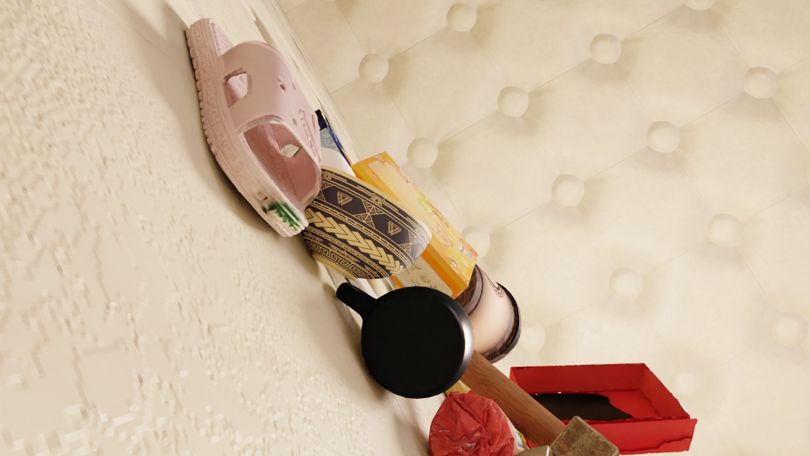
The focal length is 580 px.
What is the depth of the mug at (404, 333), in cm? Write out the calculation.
Edges: (338, 287), (464, 372)
Real size across the view ~ 12.2 cm
Size in pixels = sqrt((464 - 338)**2 + (372 - 287)**2) = 152 px
Depth = focal length * real size / size in pixels = 580 * 12.2 / 152 = 46.6 cm
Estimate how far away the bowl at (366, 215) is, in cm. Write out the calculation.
Edges: (310, 203), (414, 262)
Real size across the view ~ 9.6 cm
Size in pixels = sqrt((414 - 310)**2 + (262 - 203)**2) = 120 px
Depth = focal length * real size / size in pixels = 580 * 9.6 / 120 = 46.4 cm
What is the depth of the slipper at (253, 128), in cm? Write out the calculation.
Edges: (192, 23), (305, 227)
Real size across the view ~ 17.1 cm
Size in pixels = sqrt((305 - 192)**2 + (227 - 23)**2) = 233 px
Depth = focal length * real size / size in pixels = 580 * 17.1 / 233 = 42.6 cm
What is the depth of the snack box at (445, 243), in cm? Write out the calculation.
Edges: (353, 165), (465, 290)
Real size across the view ~ 21.5 cm
Size in pixels = sqrt((465 - 353)**2 + (290 - 165)**2) = 168 px
Depth = focal length * real size / size in pixels = 580 * 21.5 / 168 = 74.2 cm
